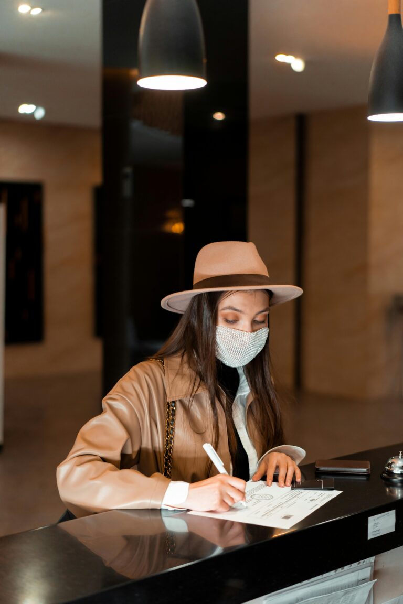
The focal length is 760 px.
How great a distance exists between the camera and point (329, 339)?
9.64 meters

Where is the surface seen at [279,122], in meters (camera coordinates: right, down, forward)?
(1.04, -2.37, 10.04)

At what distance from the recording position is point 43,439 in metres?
7.11

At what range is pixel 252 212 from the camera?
1043cm

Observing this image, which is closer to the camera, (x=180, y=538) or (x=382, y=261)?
(x=180, y=538)

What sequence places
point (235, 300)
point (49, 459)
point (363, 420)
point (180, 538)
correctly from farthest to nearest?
point (363, 420) > point (49, 459) > point (235, 300) > point (180, 538)

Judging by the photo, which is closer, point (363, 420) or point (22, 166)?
point (363, 420)

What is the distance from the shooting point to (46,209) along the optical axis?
1145cm

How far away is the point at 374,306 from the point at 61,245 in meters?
4.92

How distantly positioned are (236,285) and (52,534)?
99 centimetres

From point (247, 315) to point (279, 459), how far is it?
45 centimetres

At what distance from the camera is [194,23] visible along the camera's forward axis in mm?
1951

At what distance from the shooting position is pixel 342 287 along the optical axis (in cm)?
942

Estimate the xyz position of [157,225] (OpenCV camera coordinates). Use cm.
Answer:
(-29, -51, 504)

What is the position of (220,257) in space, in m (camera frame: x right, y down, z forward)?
(0.06, -0.14, 2.45)

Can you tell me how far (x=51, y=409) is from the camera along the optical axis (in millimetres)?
8750

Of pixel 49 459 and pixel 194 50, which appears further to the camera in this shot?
pixel 49 459

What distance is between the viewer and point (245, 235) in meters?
5.14

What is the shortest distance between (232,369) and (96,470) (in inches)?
28.5

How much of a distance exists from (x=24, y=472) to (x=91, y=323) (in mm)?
6081

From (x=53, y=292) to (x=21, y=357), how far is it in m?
1.08

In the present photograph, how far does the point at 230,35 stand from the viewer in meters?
4.97

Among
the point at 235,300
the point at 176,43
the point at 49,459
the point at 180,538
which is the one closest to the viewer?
the point at 180,538
